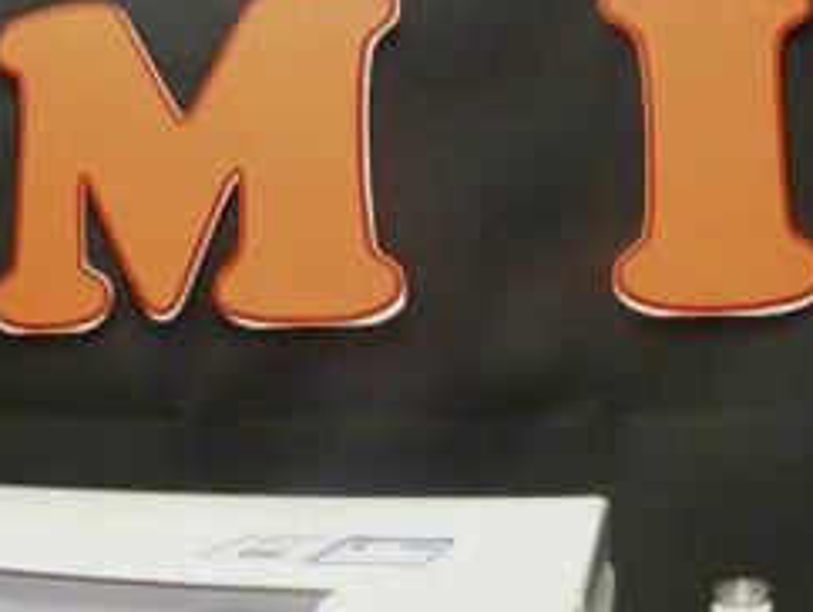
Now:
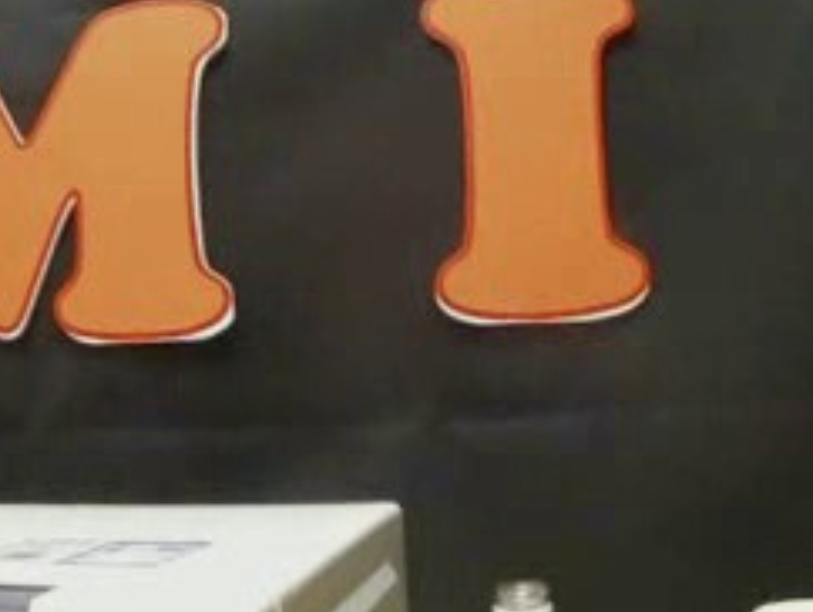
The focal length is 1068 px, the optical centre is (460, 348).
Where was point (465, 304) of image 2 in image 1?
[643, 294]
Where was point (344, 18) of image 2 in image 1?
[516, 0]
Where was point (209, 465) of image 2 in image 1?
[375, 454]
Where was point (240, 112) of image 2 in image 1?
[410, 93]
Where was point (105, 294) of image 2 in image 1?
[268, 276]
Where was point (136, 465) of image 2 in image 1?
[297, 454]
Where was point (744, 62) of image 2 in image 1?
out of view
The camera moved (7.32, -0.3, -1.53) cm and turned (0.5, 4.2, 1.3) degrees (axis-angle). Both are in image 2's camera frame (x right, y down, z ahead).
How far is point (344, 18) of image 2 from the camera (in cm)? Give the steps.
In image 1: (516, 0)
Lens distortion: too large to triangulate
Estimated depth ~ 79.9 cm
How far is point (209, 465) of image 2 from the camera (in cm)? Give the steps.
In image 1: (375, 454)
Lens distortion: too large to triangulate
Estimated depth ~ 79.9 cm
